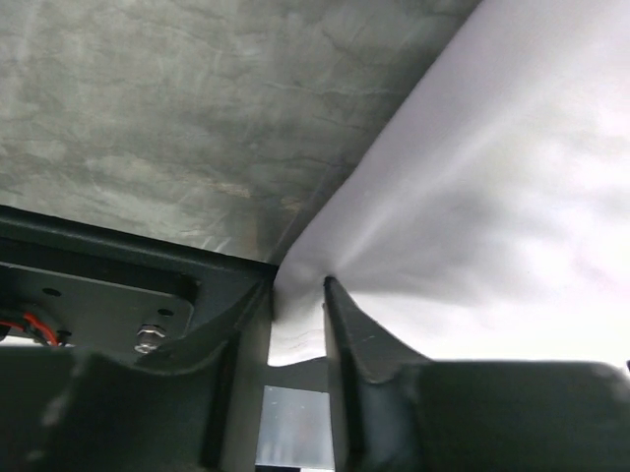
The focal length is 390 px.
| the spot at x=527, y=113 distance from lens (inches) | 3 |
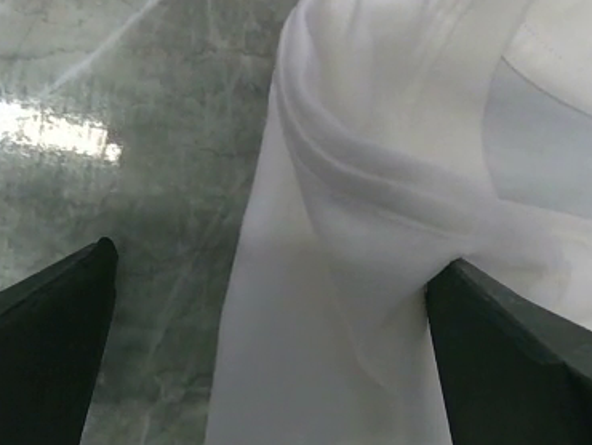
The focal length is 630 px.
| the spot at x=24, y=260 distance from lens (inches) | 6 |
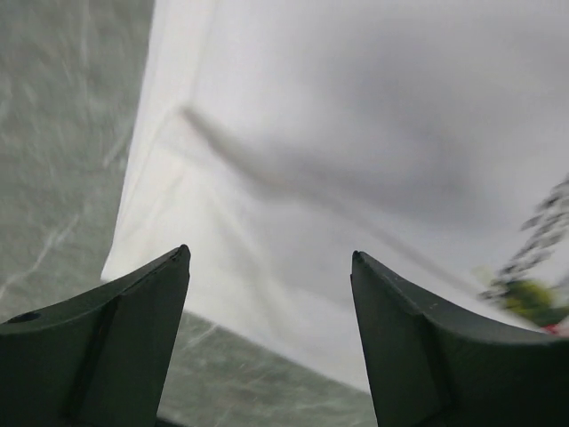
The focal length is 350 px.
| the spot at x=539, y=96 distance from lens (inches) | 7 |
